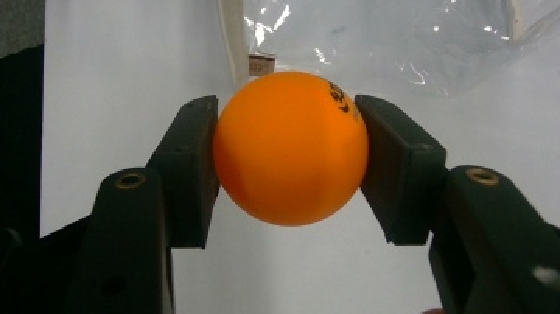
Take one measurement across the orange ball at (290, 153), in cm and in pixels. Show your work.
Actual size: about 4.1 cm
Edge pixels: (290, 72), (290, 226)
Size in the image = 226 - 72 = 154 px
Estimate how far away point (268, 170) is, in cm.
8.1
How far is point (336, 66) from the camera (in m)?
0.273
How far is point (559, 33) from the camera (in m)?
0.267
